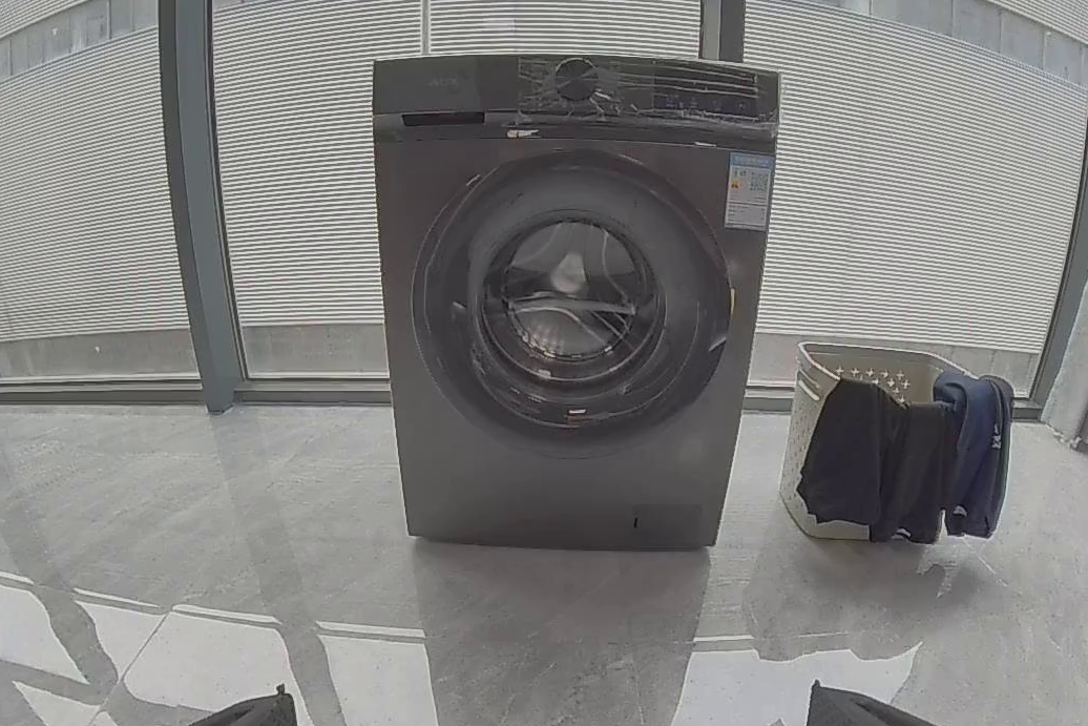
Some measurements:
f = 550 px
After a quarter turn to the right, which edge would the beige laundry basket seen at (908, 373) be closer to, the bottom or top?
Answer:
bottom
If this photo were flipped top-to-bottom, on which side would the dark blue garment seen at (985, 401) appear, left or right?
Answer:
right
